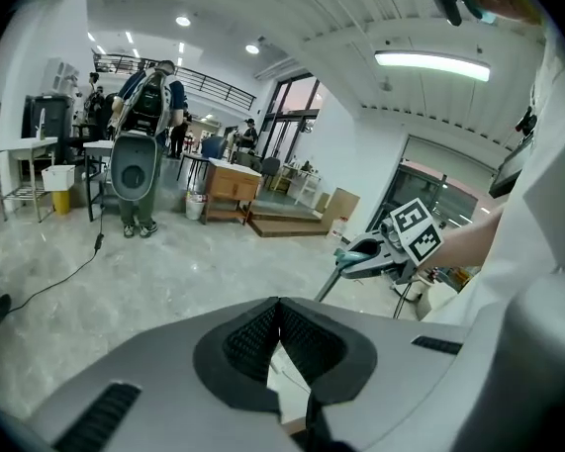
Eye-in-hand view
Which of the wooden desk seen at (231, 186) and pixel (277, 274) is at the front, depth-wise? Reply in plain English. In the comparison between the wooden desk seen at (231, 186) and pixel (277, 274), the closer to the camera is pixel (277, 274).
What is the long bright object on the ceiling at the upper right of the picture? A ceiling light
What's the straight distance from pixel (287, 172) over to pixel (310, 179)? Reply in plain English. As the crow flies, pixel (287, 172) to pixel (310, 179) is 0.77 m.
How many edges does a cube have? Twelve edges
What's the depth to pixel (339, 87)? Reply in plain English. Pixel (339, 87) lies at roughly 2.41 m from the camera.
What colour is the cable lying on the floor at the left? The cable on the floor is black.
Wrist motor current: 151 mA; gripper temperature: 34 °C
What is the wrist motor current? The wrist motor current is 151 mA.
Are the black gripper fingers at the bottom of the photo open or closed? The gripper looks closed, with its finger tips meeting or nearly meeting.
